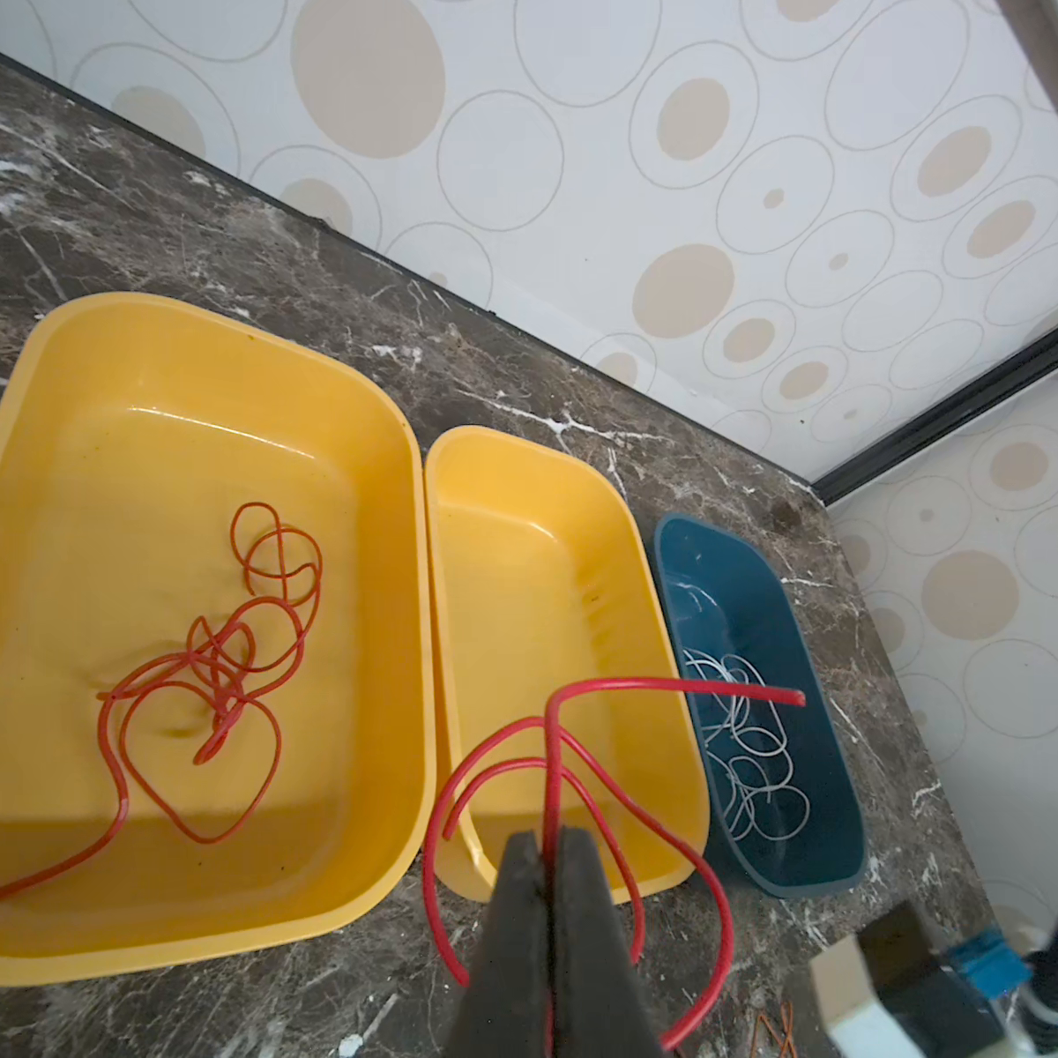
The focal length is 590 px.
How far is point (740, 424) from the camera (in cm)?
78.2
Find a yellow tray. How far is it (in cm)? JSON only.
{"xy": [162, 416], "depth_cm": 30.3}
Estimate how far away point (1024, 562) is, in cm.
69.8
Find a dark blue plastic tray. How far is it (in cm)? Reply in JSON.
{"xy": [721, 589], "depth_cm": 52.6}
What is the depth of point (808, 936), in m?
0.42
